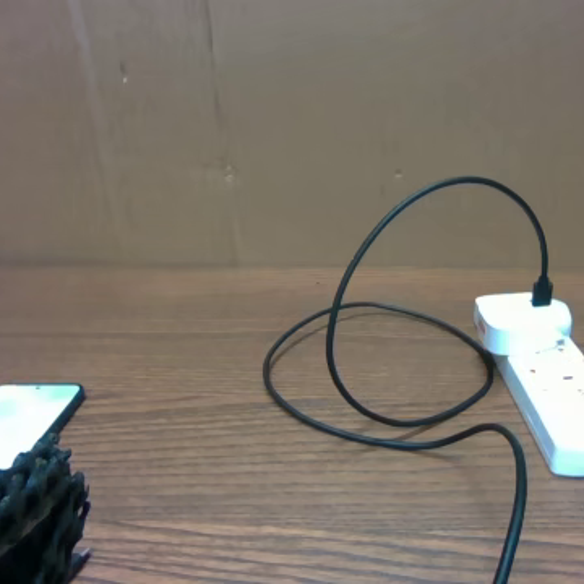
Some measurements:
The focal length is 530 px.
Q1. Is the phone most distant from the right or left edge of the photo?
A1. right

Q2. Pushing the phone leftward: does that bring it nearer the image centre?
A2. no

